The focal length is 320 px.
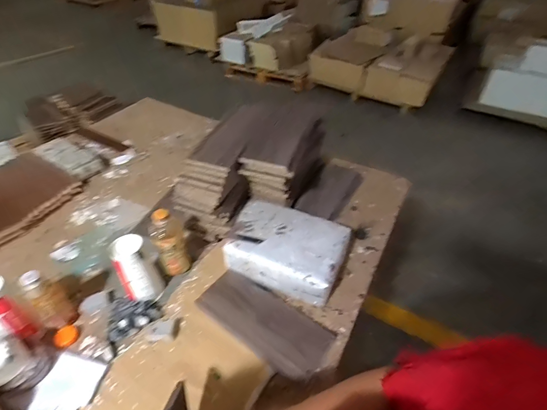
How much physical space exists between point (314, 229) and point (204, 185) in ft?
0.954

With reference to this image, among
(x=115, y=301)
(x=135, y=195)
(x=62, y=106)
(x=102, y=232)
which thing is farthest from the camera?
(x=62, y=106)

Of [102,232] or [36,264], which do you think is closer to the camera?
[36,264]

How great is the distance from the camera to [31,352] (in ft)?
2.073

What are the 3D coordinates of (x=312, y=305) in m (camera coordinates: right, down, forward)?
(0.092, 0.236, 0.749)

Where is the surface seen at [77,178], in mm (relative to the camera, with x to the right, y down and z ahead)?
(-655, -88, 1066)

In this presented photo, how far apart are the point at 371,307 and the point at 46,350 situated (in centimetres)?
157.1

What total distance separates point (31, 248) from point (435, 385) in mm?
1000

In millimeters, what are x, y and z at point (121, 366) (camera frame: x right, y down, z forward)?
(-315, 335, 661)

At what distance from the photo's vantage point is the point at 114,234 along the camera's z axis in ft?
3.063

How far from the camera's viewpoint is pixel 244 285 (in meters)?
0.768

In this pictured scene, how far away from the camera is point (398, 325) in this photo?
1.786m

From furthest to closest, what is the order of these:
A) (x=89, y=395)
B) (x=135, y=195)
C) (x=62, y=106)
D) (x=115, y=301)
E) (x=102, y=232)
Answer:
(x=62, y=106) > (x=135, y=195) > (x=102, y=232) > (x=115, y=301) > (x=89, y=395)

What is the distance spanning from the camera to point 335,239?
777 mm

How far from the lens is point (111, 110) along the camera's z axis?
2.327 m

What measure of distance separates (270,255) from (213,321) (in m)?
0.193

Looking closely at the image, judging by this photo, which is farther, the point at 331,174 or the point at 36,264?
the point at 331,174

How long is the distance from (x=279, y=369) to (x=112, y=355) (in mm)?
352

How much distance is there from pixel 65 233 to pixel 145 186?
0.886ft

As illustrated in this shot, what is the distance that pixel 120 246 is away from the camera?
678 millimetres

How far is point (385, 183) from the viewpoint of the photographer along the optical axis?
1.080 meters

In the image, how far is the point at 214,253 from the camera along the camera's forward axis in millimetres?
861

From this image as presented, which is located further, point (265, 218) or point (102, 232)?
point (102, 232)
